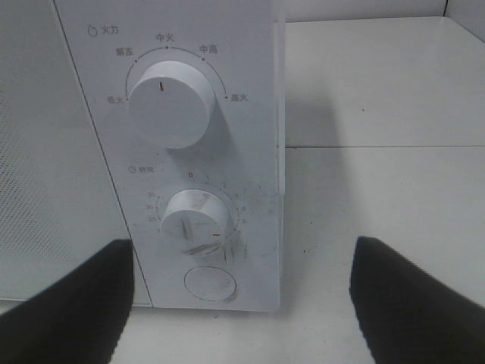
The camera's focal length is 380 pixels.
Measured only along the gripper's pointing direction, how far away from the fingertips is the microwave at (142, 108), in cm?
I'd say 6.5 cm.

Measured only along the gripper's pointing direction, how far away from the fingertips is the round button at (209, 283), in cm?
I'd say 11.1 cm.

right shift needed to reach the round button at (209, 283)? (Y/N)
N

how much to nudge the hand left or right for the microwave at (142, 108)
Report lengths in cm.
4.3 cm to the left, approximately.

